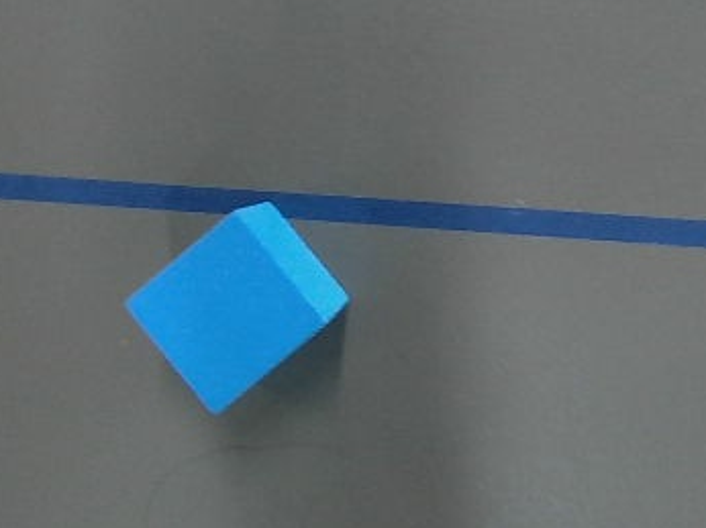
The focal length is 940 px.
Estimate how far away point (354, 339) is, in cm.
36.2
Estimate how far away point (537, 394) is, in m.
0.36
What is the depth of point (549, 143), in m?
0.36
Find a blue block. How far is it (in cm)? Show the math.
Position in the image: (245, 294)
Edge pixels: (191, 247), (283, 357)
Size in the image = sqrt((283 - 191)^2 + (357 - 247)^2) = 143 px
Physical size: about 4.7 cm
Depth = focal length * physical size / size in the image = 940 * 4.7 / 143 = 30.9 cm
